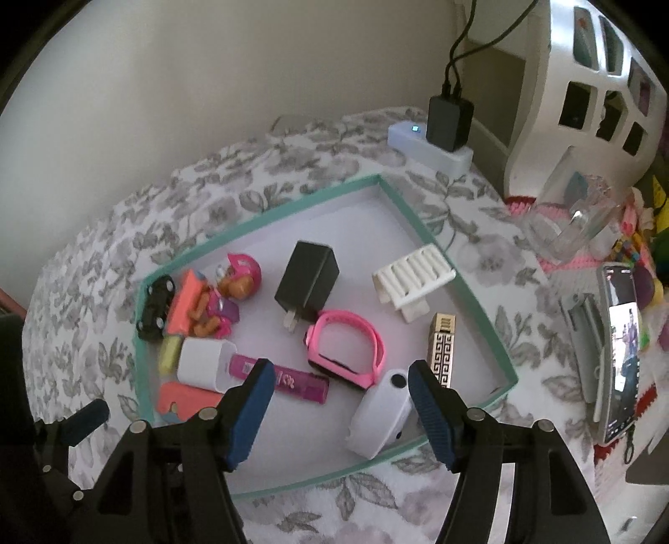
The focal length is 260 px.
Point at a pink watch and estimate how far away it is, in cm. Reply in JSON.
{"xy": [330, 367], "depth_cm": 17.0}
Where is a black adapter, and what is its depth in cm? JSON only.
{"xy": [449, 114], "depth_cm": 21.3}
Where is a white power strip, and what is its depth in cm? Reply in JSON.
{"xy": [407, 134], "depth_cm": 28.0}
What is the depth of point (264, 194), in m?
0.297
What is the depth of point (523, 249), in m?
0.215
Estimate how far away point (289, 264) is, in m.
0.191
